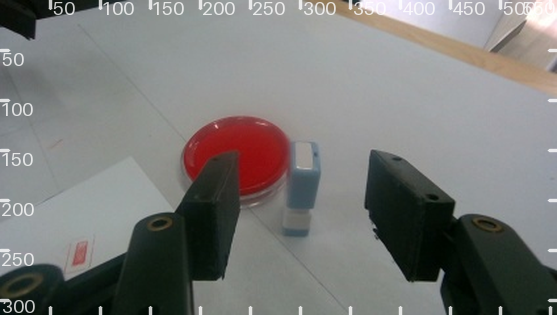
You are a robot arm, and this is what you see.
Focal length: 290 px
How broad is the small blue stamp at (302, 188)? 1.5 cm
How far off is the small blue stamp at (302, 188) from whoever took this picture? 14.1 cm
